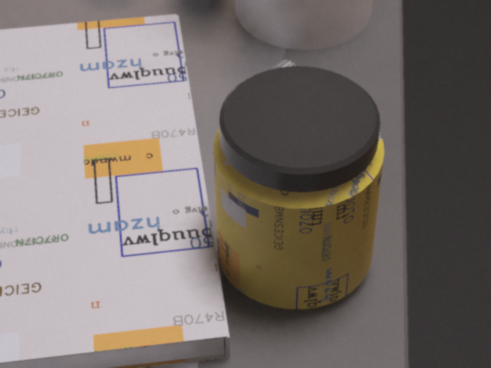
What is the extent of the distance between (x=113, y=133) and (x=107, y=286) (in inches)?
4.28

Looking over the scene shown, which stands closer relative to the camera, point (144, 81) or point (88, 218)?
point (88, 218)

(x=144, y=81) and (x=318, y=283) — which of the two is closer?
(x=318, y=283)

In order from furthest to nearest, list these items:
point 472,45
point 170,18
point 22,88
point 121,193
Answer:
1. point 472,45
2. point 170,18
3. point 22,88
4. point 121,193

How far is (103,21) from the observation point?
0.677 meters

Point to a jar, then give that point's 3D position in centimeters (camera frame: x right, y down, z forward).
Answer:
(297, 185), at (2.2, 0.1, 47.7)

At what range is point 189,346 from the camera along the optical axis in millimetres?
513

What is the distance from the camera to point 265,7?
0.670 metres

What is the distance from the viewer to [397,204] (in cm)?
59.0

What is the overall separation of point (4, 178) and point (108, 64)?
4.12 inches

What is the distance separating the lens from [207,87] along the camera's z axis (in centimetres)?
65.9

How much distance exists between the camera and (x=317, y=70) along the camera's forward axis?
518 millimetres

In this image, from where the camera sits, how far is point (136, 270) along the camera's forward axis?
536 mm

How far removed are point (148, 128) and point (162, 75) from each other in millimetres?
46

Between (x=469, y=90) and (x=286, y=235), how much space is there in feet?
4.244

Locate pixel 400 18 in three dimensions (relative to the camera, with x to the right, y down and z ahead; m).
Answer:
(0.099, -0.106, 0.706)

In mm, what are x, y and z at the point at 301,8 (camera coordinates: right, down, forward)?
(34, -105, 661)

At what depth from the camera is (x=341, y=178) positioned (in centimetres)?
48.0
